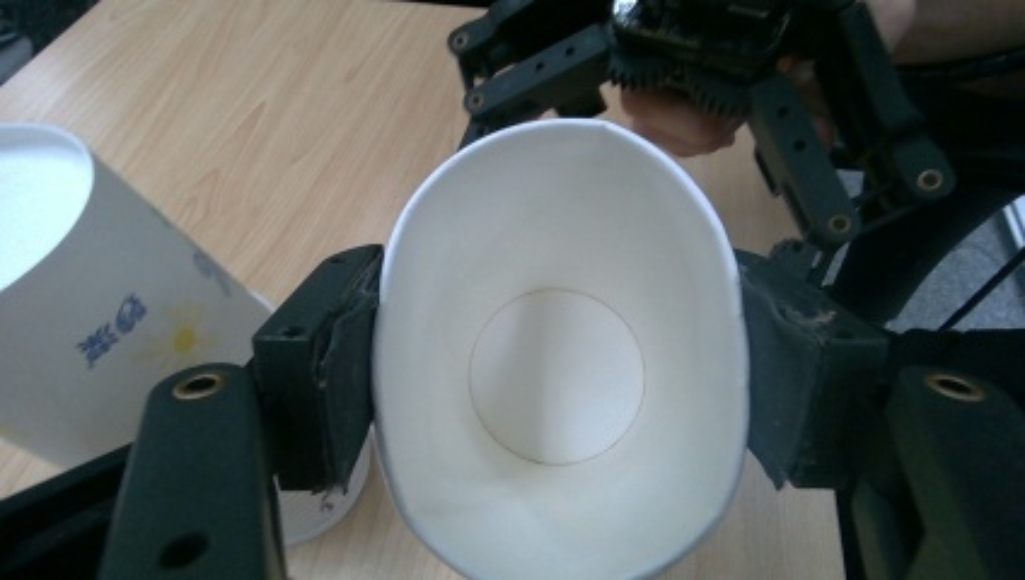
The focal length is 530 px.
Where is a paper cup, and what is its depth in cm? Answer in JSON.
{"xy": [557, 363], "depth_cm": 12.5}
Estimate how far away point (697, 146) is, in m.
0.18
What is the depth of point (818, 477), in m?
0.08
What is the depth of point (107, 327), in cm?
10.7
